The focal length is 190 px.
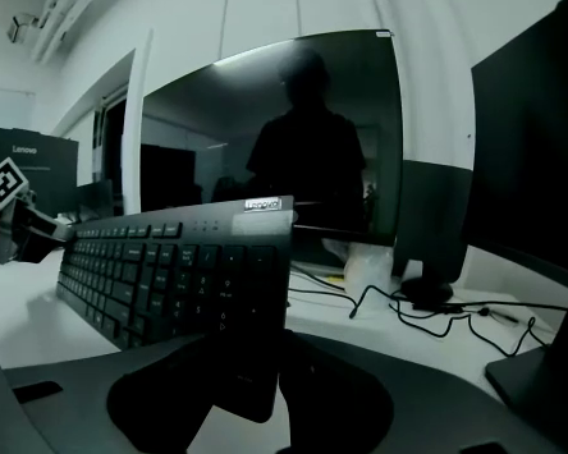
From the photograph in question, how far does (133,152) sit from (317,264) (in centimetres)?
94.5

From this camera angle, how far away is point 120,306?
4.05 inches

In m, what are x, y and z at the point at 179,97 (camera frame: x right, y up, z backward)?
(-0.238, 0.319, -0.377)

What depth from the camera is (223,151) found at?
0.358 m

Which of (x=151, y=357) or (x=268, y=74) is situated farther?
(x=268, y=74)

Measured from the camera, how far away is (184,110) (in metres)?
0.376

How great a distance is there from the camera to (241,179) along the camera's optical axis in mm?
355

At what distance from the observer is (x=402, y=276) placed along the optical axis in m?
0.387

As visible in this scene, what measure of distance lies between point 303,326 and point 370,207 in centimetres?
19.8

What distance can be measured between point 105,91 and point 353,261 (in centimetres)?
193.1

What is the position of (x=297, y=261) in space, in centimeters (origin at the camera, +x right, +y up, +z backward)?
(3.3, -8.1, -45.5)

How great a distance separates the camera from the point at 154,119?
41.1 centimetres

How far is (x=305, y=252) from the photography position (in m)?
0.443

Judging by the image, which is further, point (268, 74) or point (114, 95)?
point (114, 95)

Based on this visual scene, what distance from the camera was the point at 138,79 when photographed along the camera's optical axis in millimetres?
669

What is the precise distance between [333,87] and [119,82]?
5.218 feet

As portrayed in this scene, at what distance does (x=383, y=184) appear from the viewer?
0.281 metres

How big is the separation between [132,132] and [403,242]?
112.8cm

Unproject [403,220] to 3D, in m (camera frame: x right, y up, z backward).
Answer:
(0.243, 0.015, -0.373)

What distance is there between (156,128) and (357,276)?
57.9 cm

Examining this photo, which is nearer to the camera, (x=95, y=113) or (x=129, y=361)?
(x=129, y=361)

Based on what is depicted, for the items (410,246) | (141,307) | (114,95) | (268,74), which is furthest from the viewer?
(114,95)

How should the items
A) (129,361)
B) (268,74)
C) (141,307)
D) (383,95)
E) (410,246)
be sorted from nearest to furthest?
(129,361) → (141,307) → (383,95) → (268,74) → (410,246)
